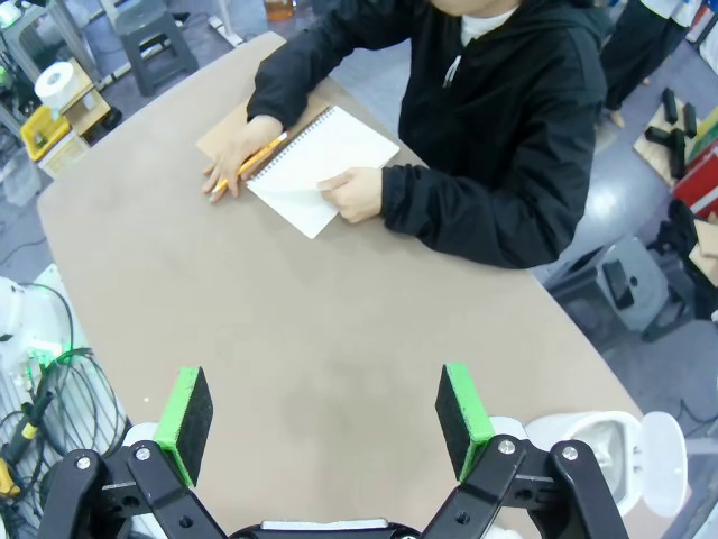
[request] Is it more than 200 millimeters from the camera to the surface at (256, 394)? Answer yes or no.
[reply] yes
[request] please estimate depth for the surface at (46, 430)
Roughly is fine. Tell me briefly.
[reply] The depth of the surface at (46, 430) is 612 millimeters.
[request] Which lies at a shorter distance from the camera: the surface at (557, 264) or the surface at (435, 277)? Answer in a sentence.
[reply] In this photo, of the surface at (557, 264) and the surface at (435, 277), the one closer to the camera is the surface at (435, 277).
[request] Find the distance between the surface at (601, 389) and the camera. Roughly is fine. Answer in a sentence.
[reply] Seen from the camera, the surface at (601, 389) lies at a depth of 520 millimeters.
